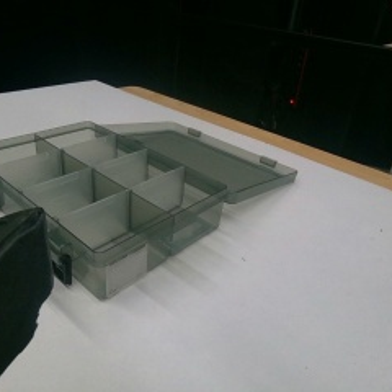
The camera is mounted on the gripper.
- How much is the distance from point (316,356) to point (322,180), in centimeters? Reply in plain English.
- ~24.6 cm
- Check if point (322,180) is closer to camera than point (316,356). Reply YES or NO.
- NO
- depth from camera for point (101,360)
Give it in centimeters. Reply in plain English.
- I'd estimate 19.2 cm.
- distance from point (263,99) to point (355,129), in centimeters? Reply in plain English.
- Roughly 49.2 cm.
